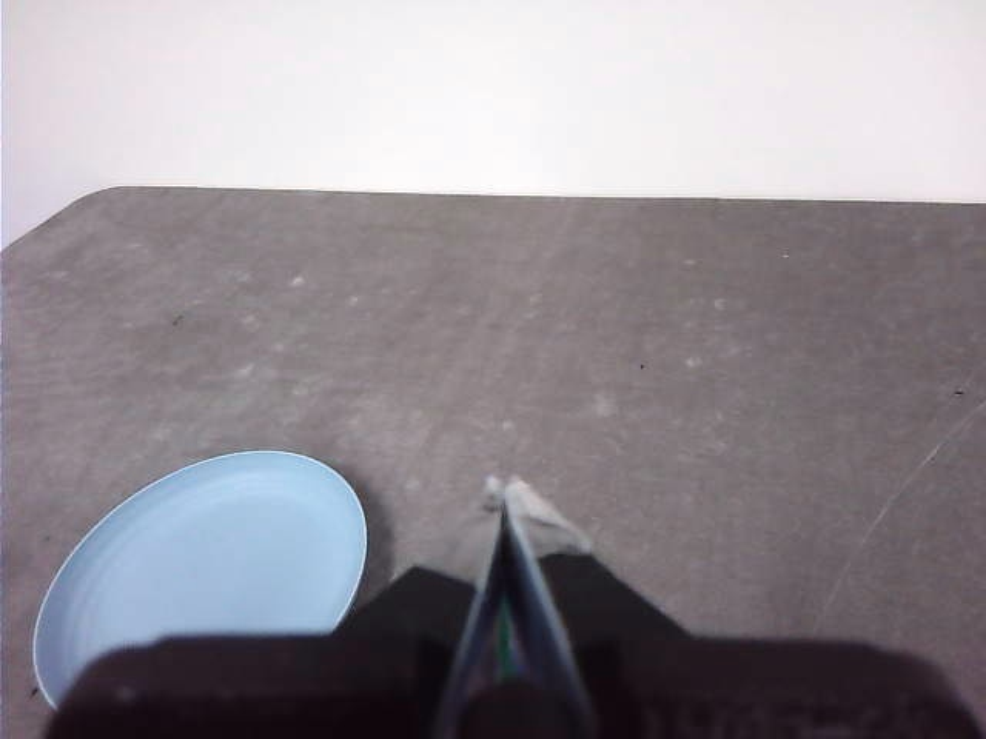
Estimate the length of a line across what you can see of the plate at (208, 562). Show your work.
Real size ≈ 20.4 cm
Edges: (40, 608), (364, 518)
Size in pixels = √((364 − 40)² + (608 − 518)²) = 336 px
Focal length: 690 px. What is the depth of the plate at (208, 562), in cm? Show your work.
Distance from the camera = focal length × real size ÷ size in pixels = 690 × 20.4 ÷ 336 = 41.9 cm
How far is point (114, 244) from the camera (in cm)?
84.8
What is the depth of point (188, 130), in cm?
90.2
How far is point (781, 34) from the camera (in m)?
0.65
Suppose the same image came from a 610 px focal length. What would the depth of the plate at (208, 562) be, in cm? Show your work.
Distance from the camera = focal length × real size ÷ size in pixels = 610 × 20.4 ÷ 336 = 37.0 cm
